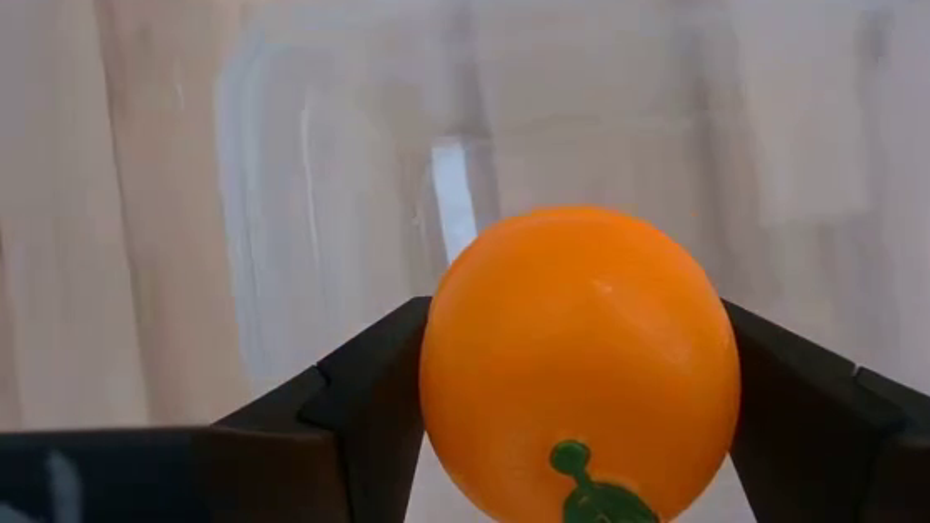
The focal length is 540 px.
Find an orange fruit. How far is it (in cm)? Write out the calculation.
Position in the image: (582, 358)
Edges: (420, 364), (737, 364)
Span in pixels = 737 - 420 = 317 px
Physical span: about 4.7 cm
Distance = focal length * physical span / span in pixels = 540 * 4.7 / 317 = 8.0 cm
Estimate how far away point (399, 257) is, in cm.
19.5
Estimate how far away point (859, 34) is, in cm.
19.3
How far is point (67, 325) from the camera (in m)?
0.20
